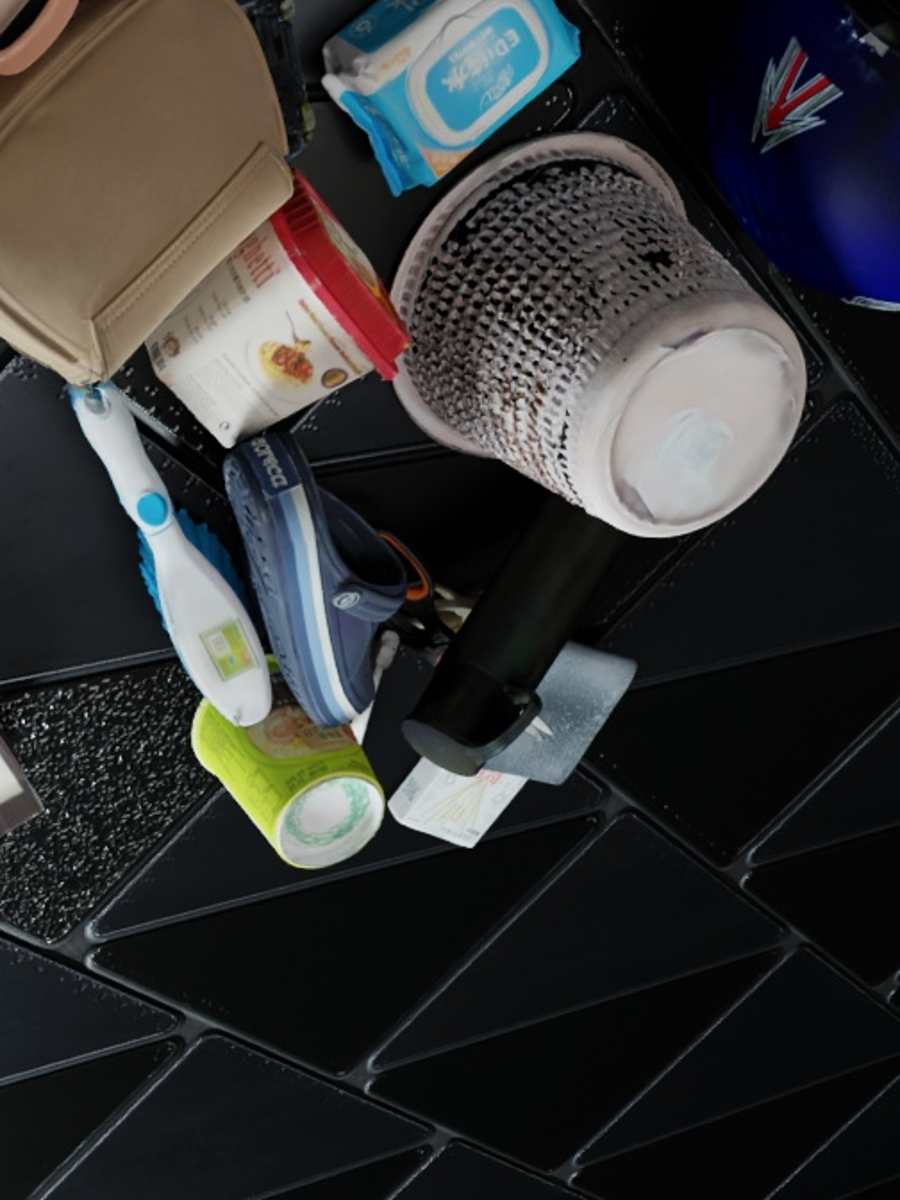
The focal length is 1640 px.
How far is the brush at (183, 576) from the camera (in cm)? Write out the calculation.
Opposite edges: (87, 386), (257, 722)
Real size parallel to the image plane ~ 22.7 cm
Apparent size = sqrt((257 - 87)**2 + (722 - 386)**2) = 377 px
Depth = focal length * real size / apparent size = 1640 * 22.7 / 377 = 98.7 cm
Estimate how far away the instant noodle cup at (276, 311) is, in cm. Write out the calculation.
Opposite edges: (191, 414), (364, 253)
Real size parallel to the image plane ~ 13.5 cm
Apparent size = sqrt((364 - 191)**2 + (414 - 253)**2) = 236 px
Depth = focal length * real size / apparent size = 1640 * 13.5 / 236 = 93.8 cm
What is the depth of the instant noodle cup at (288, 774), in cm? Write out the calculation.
Opposite edges: (204, 700), (340, 863)
Real size parallel to the image plane ~ 14.5 cm
Apparent size = sqrt((340 - 204)**2 + (863 - 700)**2) = 212 px
Depth = focal length * real size / apparent size = 1640 * 14.5 / 212 = 112.2 cm
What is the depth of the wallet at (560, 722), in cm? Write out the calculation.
Opposite edges: (606, 652), (522, 777)
Real size parallel to the image plane ~ 11.4 cm
Apparent size = sqrt((606 - 522)**2 + (777 - 652)**2) = 151 px
Depth = focal length * real size / apparent size = 1640 * 11.4 / 151 = 123.8 cm
